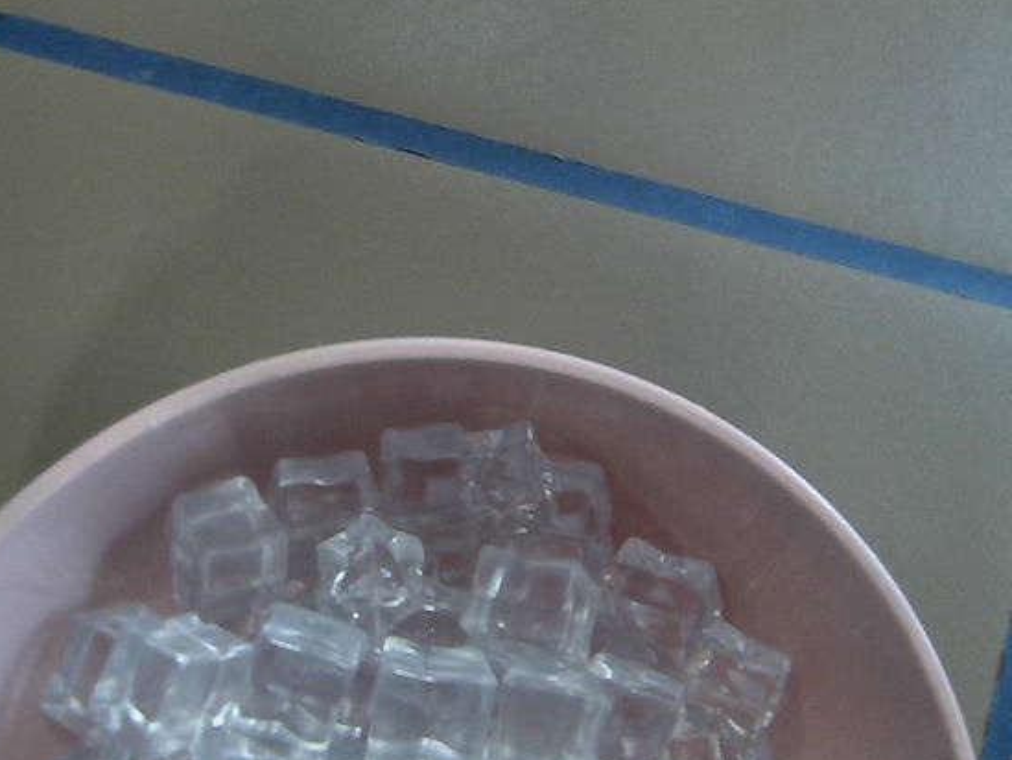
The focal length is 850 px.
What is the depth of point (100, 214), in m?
0.236
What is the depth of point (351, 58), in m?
0.242
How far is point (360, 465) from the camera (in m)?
0.207
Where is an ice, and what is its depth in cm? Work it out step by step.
Location: (432, 701)
Edge pixels: (370, 703), (489, 719)
Size in pixels = sqrt((489 - 370)^2 + (719 - 703)^2) = 120 px
Real size ≈ 2.6 cm
Depth = focal length * real size / size in pixels = 850 * 2.6 / 120 = 18.4 cm
